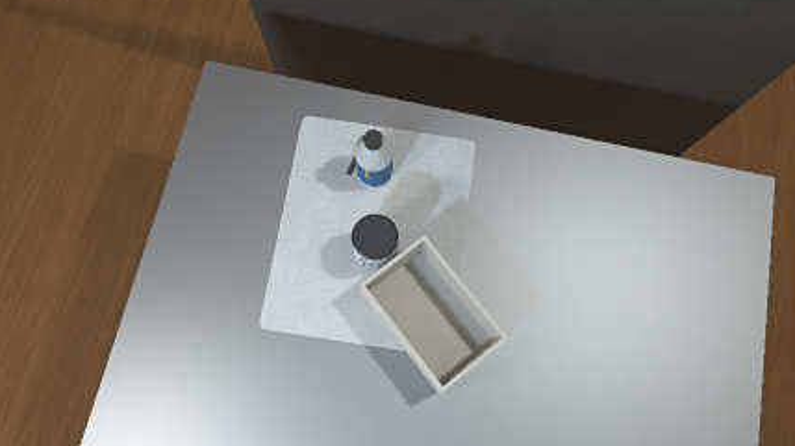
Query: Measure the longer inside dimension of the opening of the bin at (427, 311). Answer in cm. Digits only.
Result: 19.3
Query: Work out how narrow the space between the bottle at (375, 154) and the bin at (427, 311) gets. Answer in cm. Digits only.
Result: 12.7
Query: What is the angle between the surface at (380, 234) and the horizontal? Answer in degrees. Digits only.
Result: 0
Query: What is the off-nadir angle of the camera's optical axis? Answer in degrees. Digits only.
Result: 14
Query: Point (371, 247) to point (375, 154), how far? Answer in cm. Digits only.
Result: 14.5
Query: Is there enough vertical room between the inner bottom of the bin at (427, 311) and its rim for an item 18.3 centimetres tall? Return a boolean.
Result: False
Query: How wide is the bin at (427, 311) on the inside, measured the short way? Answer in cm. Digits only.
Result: 11.7
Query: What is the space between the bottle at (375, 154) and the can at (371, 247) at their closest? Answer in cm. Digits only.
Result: 7.3
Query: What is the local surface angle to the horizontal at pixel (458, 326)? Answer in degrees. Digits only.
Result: 0
